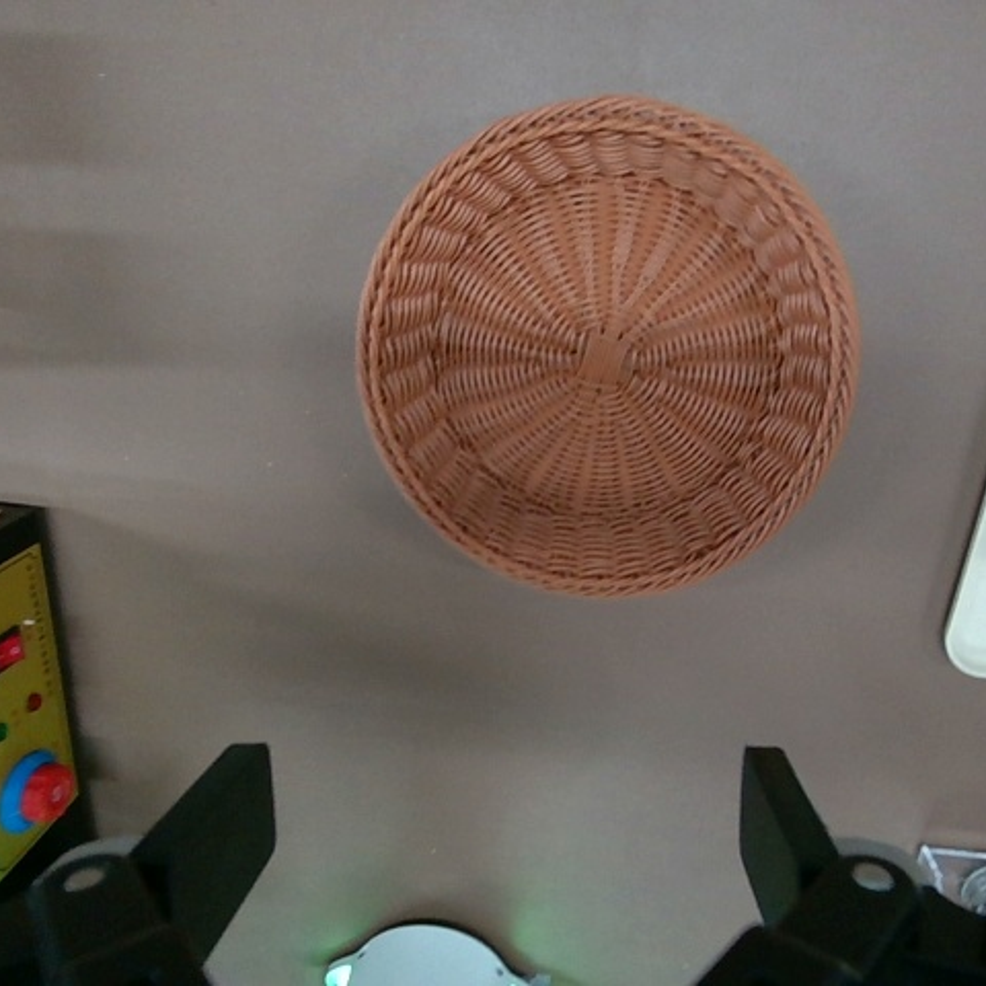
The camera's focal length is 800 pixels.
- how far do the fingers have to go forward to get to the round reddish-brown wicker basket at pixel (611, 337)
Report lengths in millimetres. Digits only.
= 361
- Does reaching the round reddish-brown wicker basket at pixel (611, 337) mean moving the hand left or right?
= right
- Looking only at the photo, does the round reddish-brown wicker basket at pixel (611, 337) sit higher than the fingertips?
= yes
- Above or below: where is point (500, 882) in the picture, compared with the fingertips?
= below
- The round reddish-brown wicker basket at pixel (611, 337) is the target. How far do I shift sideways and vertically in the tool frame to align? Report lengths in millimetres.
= right: 39 and up: 99
